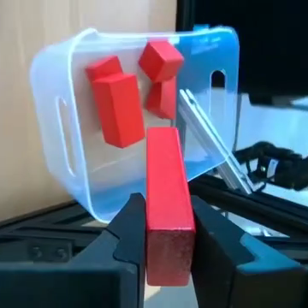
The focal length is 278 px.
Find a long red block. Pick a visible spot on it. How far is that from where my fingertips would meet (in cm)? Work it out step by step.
Where the fingertips would meet: pixel (164, 205), depth: about 11.0 cm
Long red block: pixel (166, 192), depth: about 9.2 cm
Ahead = object depth - fingertip depth = 9.2 - 11.0 = -1.8 cm
Right of the fingertips: about -0.1 cm
Down from the fingertips: about -0.7 cm
Straight-line distance = sqrt(ahead^2 + right^2 + down^2) = sqrt((-1.8)^2 + (-0.1)^2 + (-0.7)^2) = 1.9 cm
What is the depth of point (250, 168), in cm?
53.1
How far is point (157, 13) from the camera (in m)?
0.323
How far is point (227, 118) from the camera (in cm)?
32.7
